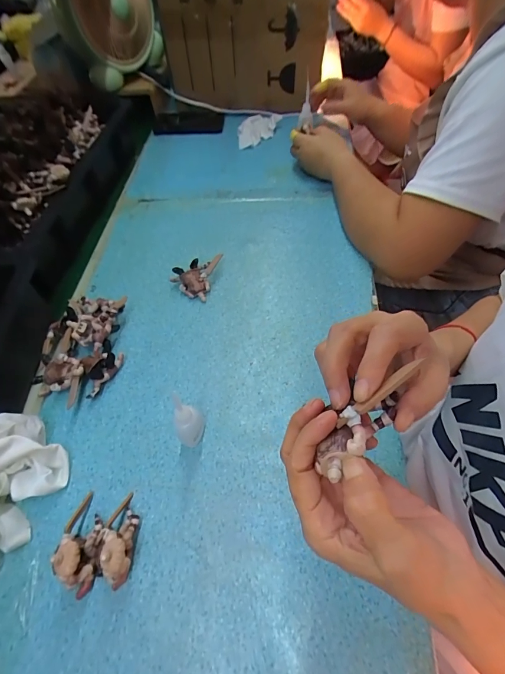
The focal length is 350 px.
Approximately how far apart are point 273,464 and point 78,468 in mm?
208

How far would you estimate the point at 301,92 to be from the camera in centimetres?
76.6

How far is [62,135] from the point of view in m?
0.611

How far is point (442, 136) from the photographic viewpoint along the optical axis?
1.397 feet

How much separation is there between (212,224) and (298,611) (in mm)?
530

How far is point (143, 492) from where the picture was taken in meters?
0.358

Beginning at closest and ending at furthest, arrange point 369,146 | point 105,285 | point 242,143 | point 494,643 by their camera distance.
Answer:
1. point 494,643
2. point 105,285
3. point 242,143
4. point 369,146

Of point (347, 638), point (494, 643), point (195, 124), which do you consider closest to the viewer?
point (494, 643)

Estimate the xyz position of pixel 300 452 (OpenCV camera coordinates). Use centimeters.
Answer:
(2.6, 6.4, 19.1)

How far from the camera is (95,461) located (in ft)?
1.231

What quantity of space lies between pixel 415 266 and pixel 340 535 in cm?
40.8

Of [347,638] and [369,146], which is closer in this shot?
[347,638]

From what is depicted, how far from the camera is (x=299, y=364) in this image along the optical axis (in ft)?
1.426

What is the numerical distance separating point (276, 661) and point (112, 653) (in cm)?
13.6

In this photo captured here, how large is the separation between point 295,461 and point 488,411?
168 millimetres

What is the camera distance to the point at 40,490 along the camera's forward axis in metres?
0.341

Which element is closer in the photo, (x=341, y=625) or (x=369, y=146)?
(x=341, y=625)

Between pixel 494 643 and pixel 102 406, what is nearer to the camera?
pixel 494 643

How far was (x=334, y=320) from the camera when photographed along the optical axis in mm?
475

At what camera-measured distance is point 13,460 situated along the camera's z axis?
341mm

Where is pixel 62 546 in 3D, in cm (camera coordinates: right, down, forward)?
(-15.8, 17.5, 29.1)

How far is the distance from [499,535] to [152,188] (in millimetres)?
674

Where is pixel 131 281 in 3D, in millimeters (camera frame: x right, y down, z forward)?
(-183, -84, 529)
